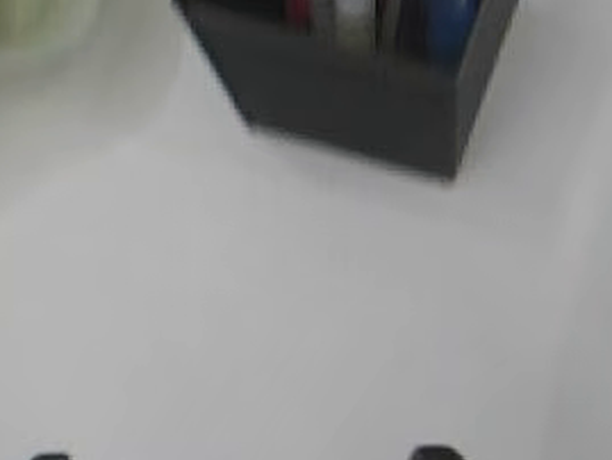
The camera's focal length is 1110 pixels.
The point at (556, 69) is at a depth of 14.2 in.
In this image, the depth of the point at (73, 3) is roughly 13.3 in.
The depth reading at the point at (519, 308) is 13.6 in.
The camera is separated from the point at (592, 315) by 13.4 in.
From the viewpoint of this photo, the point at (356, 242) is 14.0 in away.
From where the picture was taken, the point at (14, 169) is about 14.8 in away.
